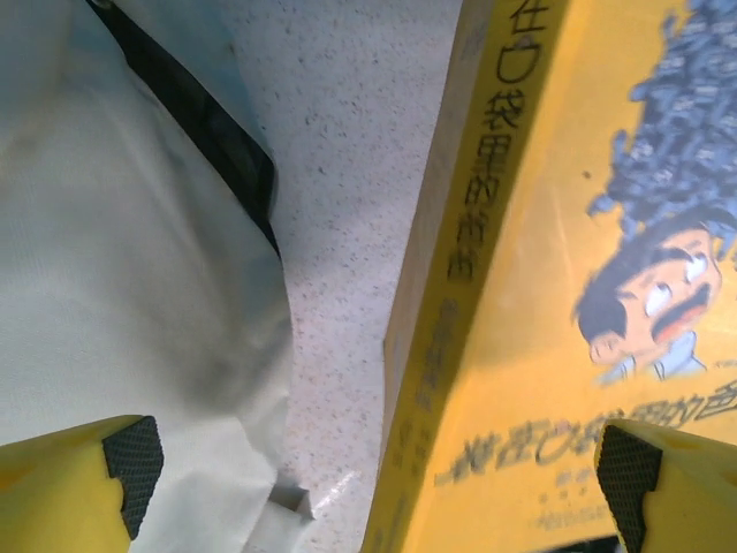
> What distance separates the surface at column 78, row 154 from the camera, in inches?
approximately 5.5 in
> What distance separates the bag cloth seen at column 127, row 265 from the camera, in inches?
approximately 6.1 in
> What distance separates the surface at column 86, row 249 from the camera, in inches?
approximately 5.6 in
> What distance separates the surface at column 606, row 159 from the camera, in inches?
approximately 3.5 in
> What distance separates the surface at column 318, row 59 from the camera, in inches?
approximately 11.4 in
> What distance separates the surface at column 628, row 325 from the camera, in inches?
approximately 4.4 in
